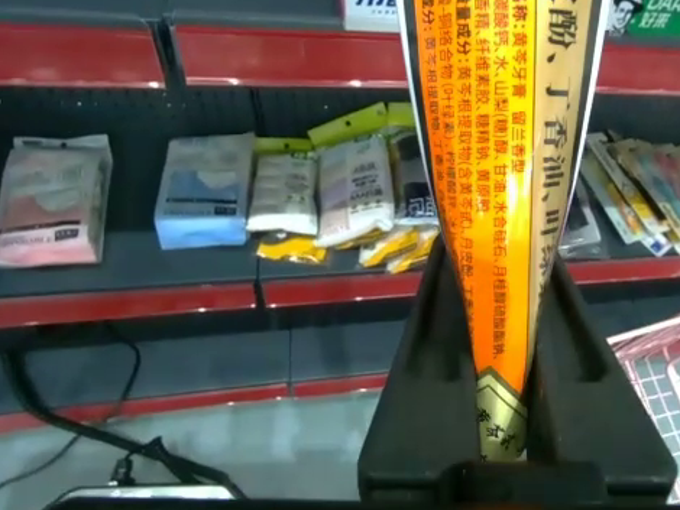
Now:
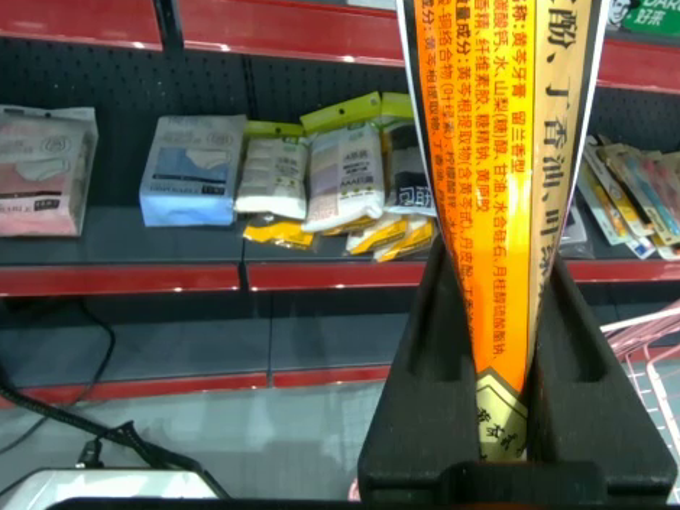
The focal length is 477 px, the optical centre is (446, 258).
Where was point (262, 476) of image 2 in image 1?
[289, 485]
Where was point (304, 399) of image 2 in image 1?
[326, 407]
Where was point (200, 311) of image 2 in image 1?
[220, 325]
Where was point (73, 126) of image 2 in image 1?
[88, 154]
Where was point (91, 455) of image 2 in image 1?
[123, 473]
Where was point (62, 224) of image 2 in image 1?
[83, 252]
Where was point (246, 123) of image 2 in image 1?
[255, 141]
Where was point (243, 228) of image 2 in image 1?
[257, 247]
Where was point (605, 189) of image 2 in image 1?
[617, 187]
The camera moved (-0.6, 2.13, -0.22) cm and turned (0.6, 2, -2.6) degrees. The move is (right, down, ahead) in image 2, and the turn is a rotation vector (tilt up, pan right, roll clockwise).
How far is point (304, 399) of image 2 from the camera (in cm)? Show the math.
In image 1: (326, 407)
Lens distortion: small
Corrected for the turn = (326, 407) rotated by (-0.6, -2, 2.6) degrees = (301, 408)
Shift in y = 408 − 399 = 9 px, too small to triangulate
Depth ≈ 109.0 cm
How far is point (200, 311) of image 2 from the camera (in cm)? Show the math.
In image 1: (220, 325)
Lens distortion: small
Corrected for the turn = (220, 325) rotated by (-0.6, -2, 2.6) degrees = (196, 320)
Shift in y = 320 − 311 = 9 px, too small to triangulate
Depth ≈ 102.0 cm
